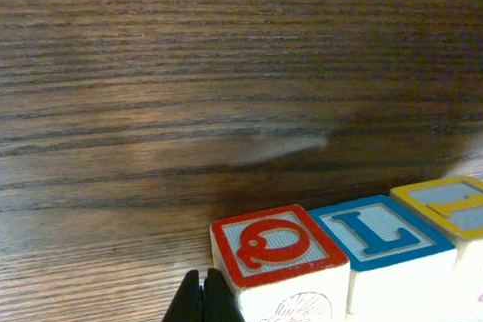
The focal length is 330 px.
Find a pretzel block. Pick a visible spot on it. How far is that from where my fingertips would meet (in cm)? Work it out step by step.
Where the fingertips would meet: pixel (204, 286), depth: about 9.5 cm
Pretzel block: pixel (282, 264), depth: about 8.1 cm
Ahead = object depth - fingertip depth = 8.1 - 9.5 = -1.4 cm
Right of the fingertips: about 2.0 cm
Down from the fingertips: about -1.1 cm
Straight-line distance = sqrt(ahead^2 + right^2 + down^2) = sqrt((-1.4)^2 + 2.0^2 + (-1.1)^2) = 2.7 cm
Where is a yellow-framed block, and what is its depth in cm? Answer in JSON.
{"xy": [436, 212], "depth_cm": 9.5}
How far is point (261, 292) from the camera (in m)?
0.077
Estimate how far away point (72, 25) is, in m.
0.073
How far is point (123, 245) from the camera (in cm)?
9.8
